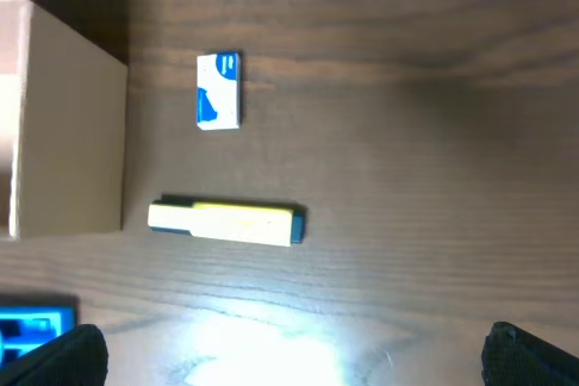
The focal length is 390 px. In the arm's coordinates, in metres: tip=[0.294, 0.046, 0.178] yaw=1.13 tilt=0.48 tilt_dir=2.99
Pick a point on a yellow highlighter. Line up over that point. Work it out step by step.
Yellow highlighter: at (226, 223)
Where the gripper would land: (330, 267)
Gap right in the picture ~ -0.074 m
Gap up in the picture ~ 0.031 m
Picture right, in the arm's axes = (cos(yaw), sin(yaw)) = (cos(1.13), sin(1.13)) = (0.427, 0.904)
Picture up, in the arm's axes = (-sin(yaw), cos(yaw)) = (-0.904, 0.427)
Move = gap right * picture right + gap up * picture up = -0.074 * (0.427, 0.904) + 0.031 * (-0.904, 0.427) = (-0.060, -0.054) m
New position = tip + move = (0.294, 0.046) + (-0.060, -0.054) = (0.234, -0.008) m
Length of the move = sqrt((-0.060)**2 + (-0.054)**2) = 0.081 m
Lined up before moving (within 0.02 m)? 0.081 >= 0.02, so no
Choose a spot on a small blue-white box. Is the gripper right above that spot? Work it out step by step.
Small blue-white box: at (220, 91)
Where the gripper would land: (330, 267)
Gap right in the picture ~ -0.079 m
Gap up in the picture ~ 0.128 m
Picture right, in the arm's axes = (cos(yaw), sin(yaw)) = (cos(1.13), sin(1.13)) = (0.427, 0.904)
Picture up, in the arm's axes = (-sin(yaw), cos(yaw)) = (-0.904, 0.427)
Move = gap right * picture right + gap up * picture up = -0.079 * (0.427, 0.904) + 0.128 * (-0.904, 0.427) = (-0.149, -0.017) m
New position = tip + move = (0.294, 0.046) + (-0.149, -0.017) = (0.145, 0.029) m
Length of the move = sqrt((-0.149)**2 + (-0.017)**2) = 0.150 m
Lined up (within 0.02 m)? 0.150 >= 0.02, so no
